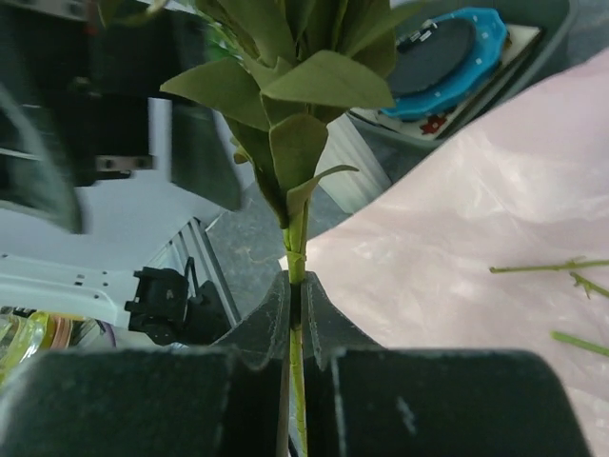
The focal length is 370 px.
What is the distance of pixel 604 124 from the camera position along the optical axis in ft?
1.16

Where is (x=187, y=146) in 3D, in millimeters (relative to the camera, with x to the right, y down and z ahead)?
(-67, -48, 215)

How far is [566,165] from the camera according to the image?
36.3 centimetres

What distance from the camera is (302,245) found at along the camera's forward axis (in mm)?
122

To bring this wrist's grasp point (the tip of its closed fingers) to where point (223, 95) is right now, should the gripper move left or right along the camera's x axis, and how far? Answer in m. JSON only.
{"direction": "left", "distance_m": 0.020}

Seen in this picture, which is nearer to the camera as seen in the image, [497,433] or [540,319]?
[497,433]

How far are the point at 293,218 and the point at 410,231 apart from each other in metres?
0.35

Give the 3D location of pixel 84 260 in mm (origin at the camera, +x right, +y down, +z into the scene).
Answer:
(-454, 65, 766)

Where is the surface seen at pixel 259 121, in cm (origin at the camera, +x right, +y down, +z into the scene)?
(-1.2, -3.0, 10.2)

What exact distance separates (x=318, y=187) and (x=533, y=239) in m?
0.33

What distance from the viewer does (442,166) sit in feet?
1.39

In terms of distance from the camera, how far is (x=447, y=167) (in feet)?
1.38

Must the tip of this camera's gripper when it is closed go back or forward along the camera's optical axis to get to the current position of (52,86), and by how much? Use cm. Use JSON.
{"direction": "forward", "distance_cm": 4.1}

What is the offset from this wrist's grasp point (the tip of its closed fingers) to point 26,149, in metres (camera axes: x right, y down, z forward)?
(-0.111, -0.054, 0.001)

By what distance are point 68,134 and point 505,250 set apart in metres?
0.39

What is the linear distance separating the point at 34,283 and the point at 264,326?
46.1cm

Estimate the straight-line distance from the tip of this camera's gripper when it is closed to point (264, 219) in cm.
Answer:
51.8

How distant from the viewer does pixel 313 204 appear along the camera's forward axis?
604mm

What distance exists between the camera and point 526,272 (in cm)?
35.9

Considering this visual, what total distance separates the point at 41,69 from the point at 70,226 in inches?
4.01

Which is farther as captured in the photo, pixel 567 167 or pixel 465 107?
pixel 465 107

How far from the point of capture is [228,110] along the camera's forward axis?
4.00 inches

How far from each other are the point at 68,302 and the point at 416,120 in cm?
50.9

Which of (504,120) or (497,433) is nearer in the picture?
(497,433)

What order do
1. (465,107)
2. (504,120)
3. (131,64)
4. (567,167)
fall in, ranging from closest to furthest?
(131,64)
(567,167)
(504,120)
(465,107)

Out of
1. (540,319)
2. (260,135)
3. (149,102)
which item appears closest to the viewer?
(260,135)

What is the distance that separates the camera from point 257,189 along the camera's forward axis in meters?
0.73
